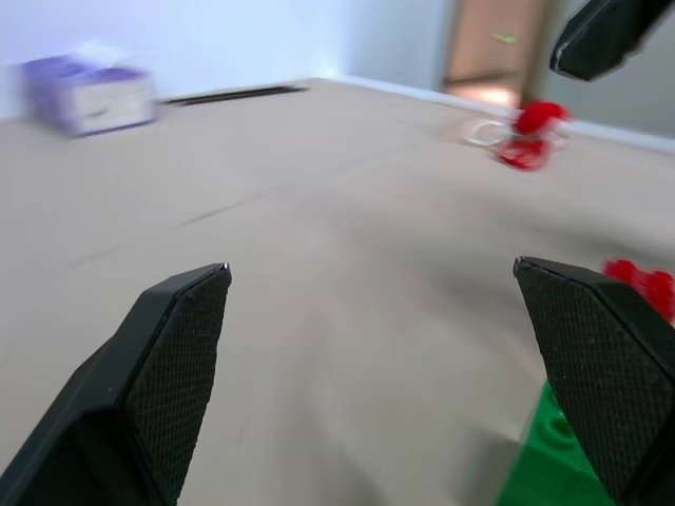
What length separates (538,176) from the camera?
16.37 inches

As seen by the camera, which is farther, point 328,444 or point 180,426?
point 328,444

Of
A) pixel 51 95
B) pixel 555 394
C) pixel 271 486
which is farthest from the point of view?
pixel 51 95

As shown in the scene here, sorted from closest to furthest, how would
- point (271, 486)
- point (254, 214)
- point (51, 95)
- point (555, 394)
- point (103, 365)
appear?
point (103, 365) → point (555, 394) → point (271, 486) → point (254, 214) → point (51, 95)

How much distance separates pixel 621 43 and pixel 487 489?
170mm

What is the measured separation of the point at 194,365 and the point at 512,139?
1.625ft

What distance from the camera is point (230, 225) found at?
0.29 metres

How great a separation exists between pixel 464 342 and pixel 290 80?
0.71m

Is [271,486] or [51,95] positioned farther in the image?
[51,95]

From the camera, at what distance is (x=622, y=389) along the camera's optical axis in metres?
0.06

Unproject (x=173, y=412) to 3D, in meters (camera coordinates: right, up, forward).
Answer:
(-0.027, -0.027, 0.068)

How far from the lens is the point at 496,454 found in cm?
15.1

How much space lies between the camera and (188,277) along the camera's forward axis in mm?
88

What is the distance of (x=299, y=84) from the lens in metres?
0.79

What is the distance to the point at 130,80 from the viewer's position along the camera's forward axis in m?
0.47

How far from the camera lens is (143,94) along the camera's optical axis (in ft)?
1.59

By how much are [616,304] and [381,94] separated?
0.76 metres

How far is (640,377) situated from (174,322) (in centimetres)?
7.4

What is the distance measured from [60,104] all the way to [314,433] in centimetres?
46.6

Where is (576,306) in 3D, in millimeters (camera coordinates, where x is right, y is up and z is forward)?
(44, -10, 77)

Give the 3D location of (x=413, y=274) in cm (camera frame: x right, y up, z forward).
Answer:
(4.5, -1.4, 24.8)

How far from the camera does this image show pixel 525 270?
96 millimetres

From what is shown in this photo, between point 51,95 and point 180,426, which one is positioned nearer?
point 180,426
